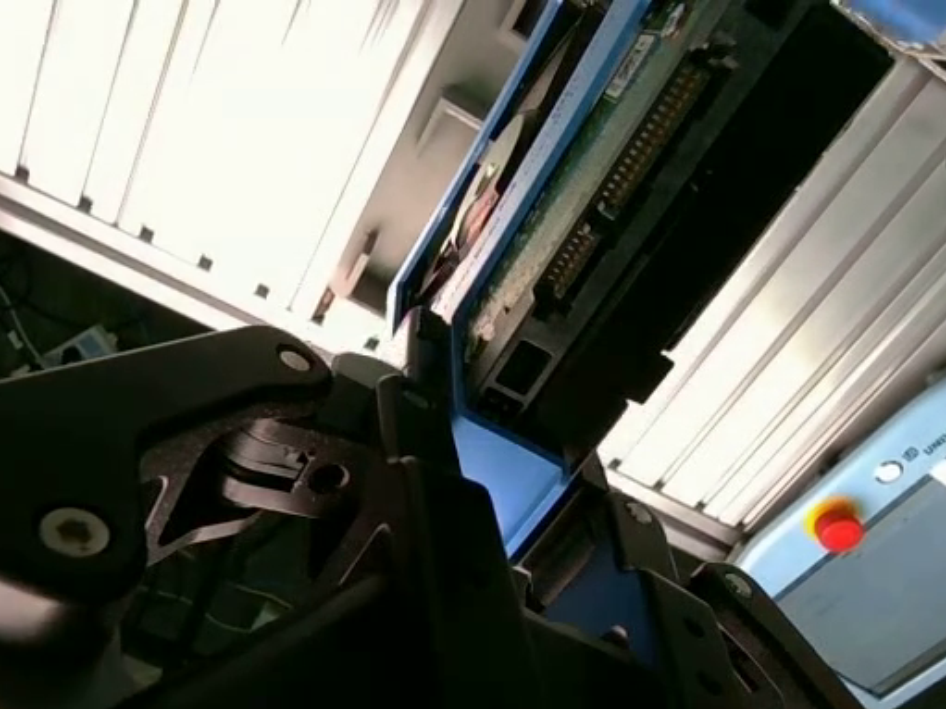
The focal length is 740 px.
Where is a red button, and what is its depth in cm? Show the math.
Location: (839, 528)
Edge pixels: (828, 509), (849, 551)
Size in the image = sqrt((849 - 828)^2 + (551 - 509)^2) = 47 px
True size ≈ 3.1 cm
Distance from the camera = focal length * true size / size in the image = 740 * 3.1 / 47 = 48.8 cm
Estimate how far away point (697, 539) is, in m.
0.58
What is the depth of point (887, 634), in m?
0.58
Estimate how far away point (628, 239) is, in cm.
12.0
